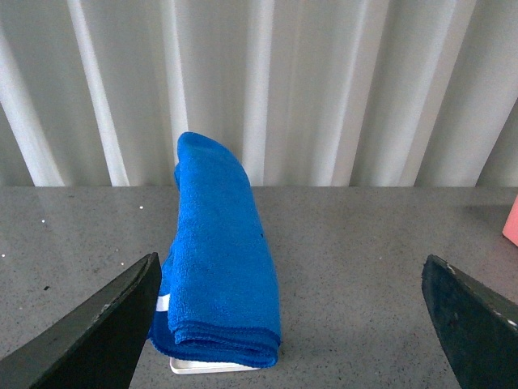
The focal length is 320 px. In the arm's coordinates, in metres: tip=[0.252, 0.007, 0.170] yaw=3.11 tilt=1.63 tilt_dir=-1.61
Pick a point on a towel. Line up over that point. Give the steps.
Towel: at (219, 259)
Spot straight below the gripper: below the picture
Gap right in the picture ≈ -0.044 m
Gap up in the picture ≈ 0.181 m
Picture right, in the arm's axes = (cos(yaw), sin(yaw)) = (cos(3.11), sin(3.11)) = (-1.000, 0.032)
Picture up, in the arm's axes = (-sin(yaw), cos(yaw)) = (-0.032, -1.000)
Move = gap right × picture right + gap up × picture up = -0.044 × (-1.000, 0.032) + 0.181 × (-0.032, -1.000) = (0.038, -0.182) m
New position = tip + move = (0.252, 0.007) + (0.038, -0.182) = (0.290, -0.175) m
Length of the move = √(0.038² + (-0.182)²) = 0.186 m
Lined up before the move (within 0.02 m)? 0.186 ≥ 0.02, so no
